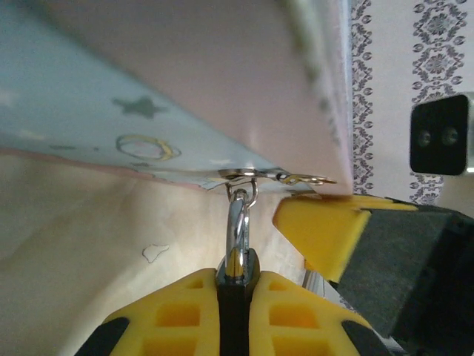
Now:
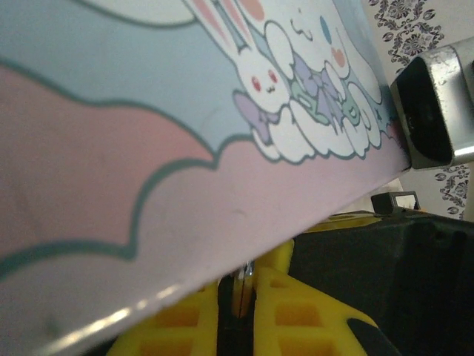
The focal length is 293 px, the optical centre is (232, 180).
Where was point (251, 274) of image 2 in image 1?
on the gripper
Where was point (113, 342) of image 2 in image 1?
on the gripper
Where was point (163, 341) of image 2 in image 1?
on the gripper
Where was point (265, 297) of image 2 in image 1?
on the gripper
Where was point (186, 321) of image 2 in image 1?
on the gripper
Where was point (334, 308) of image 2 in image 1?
on the gripper
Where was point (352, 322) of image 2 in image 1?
on the gripper
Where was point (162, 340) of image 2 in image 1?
on the gripper
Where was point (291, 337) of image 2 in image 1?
on the gripper
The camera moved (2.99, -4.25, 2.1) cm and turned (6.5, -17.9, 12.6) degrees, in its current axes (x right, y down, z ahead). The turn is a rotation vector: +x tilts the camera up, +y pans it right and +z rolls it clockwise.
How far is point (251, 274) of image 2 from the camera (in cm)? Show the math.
Match in image 1: it moves with the camera, so can't triangulate
Depth ≈ 8.7 cm
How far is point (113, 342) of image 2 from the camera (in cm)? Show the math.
Match in image 1: it moves with the camera, so can't triangulate
Depth ≈ 5.6 cm
